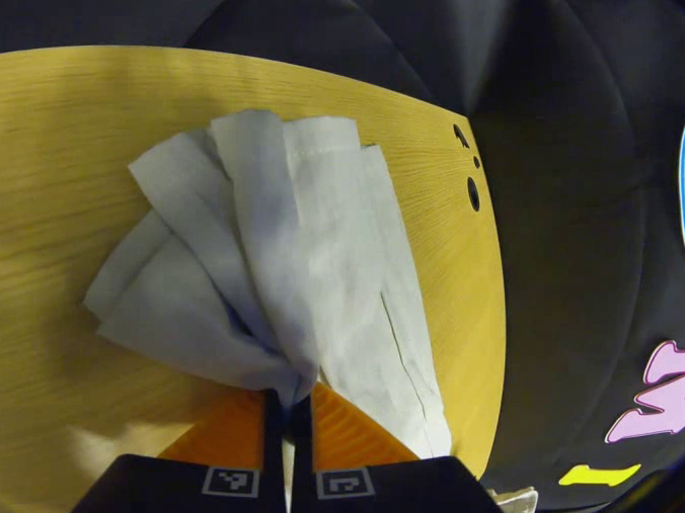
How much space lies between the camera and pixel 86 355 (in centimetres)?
8.2

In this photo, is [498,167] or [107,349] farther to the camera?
[498,167]

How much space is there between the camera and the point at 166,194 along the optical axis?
10.5cm

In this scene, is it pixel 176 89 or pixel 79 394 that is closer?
pixel 79 394

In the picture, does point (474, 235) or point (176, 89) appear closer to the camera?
point (176, 89)

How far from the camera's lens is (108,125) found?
0.298 feet

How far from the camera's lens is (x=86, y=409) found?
0.078 meters

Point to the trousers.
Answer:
(293,255)

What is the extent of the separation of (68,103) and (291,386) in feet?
0.513

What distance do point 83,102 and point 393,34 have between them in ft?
1.746

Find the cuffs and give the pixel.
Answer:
(274, 139)

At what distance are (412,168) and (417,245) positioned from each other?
8.1 centimetres

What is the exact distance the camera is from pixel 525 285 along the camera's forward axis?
533 mm

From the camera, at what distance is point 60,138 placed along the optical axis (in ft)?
0.248

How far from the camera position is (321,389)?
125 mm

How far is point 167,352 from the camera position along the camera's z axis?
10.2cm

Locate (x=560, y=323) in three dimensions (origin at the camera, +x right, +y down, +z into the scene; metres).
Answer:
(0.400, 0.139, 0.480)

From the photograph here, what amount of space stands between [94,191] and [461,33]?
57.7cm

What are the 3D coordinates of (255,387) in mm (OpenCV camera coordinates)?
(-33, 61, 118)
